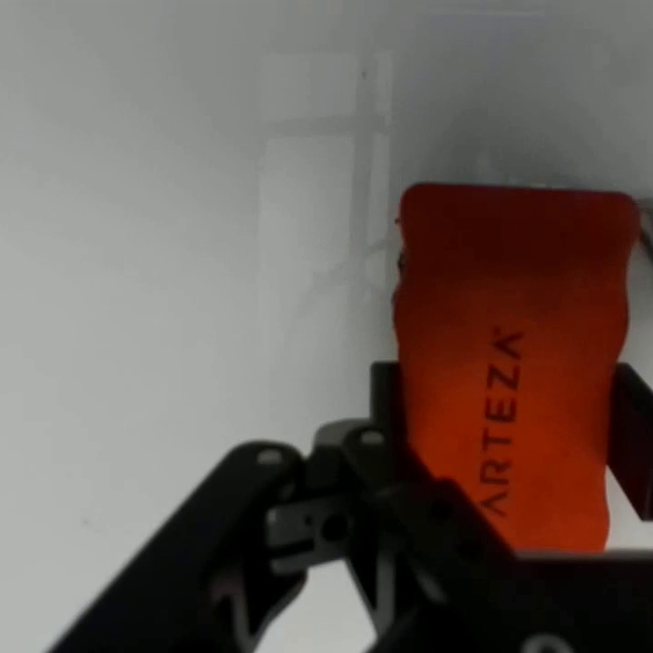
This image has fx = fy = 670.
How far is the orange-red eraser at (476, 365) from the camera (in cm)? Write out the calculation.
Actual span ≈ 4.8 cm
Endpoints: (399, 361), (611, 374)
Span in the image = √((611 - 399)² + (374 - 361)²) = 212 px
Depth = focal length · actual span / span in the image = 670 · 4.8 / 212 = 15.2 cm
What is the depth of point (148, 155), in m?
0.191
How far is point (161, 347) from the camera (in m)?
0.202
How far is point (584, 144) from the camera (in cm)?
17.1
